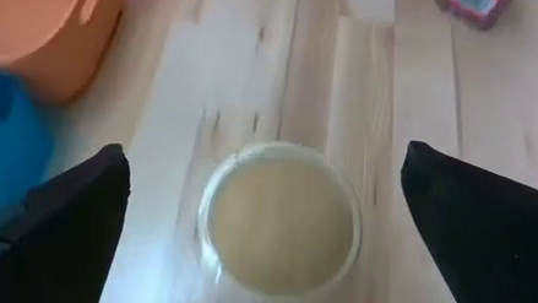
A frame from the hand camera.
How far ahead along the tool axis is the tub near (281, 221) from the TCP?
1.9 centimetres
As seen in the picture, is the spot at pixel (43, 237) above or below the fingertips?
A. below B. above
A
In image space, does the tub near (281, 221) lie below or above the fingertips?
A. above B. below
B
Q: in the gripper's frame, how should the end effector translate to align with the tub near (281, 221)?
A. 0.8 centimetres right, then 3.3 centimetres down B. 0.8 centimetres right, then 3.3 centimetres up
A
